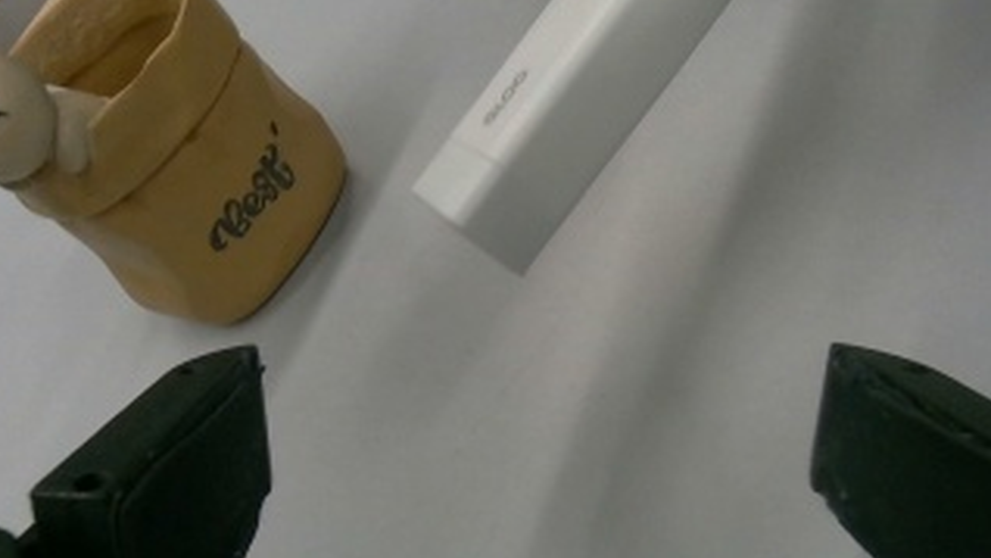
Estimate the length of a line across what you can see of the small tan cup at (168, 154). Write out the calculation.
Physical size ≈ 10.1 cm
Endpoints: (42, 13), (280, 281)
Size in pixels = sqrt((280 - 42)^2 + (281 - 13)^2) = 358 px
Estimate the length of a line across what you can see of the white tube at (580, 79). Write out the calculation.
Physical size ≈ 2.2 cm
Endpoints: (526, 38), (636, 121)
Size in pixels = sqrt((636 - 526)^2 + (121 - 38)^2) = 138 px
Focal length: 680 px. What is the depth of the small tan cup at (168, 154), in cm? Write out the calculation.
Distance = focal length * physical size / size in pixels = 680 * 10.1 / 358 = 19.2 cm
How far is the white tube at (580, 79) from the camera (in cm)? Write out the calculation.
Distance = focal length * physical size / size in pixels = 680 * 2.2 / 138 = 10.8 cm
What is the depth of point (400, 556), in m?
0.169
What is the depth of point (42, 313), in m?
0.269
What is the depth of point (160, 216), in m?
0.179
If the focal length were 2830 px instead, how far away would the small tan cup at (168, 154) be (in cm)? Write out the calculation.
Distance = focal length * physical size / size in pixels = 2830 * 10.1 / 358 = 79.8 cm
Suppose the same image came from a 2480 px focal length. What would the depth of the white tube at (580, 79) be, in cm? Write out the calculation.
Distance = focal length * physical size / size in pixels = 2480 * 2.2 / 138 = 39.5 cm
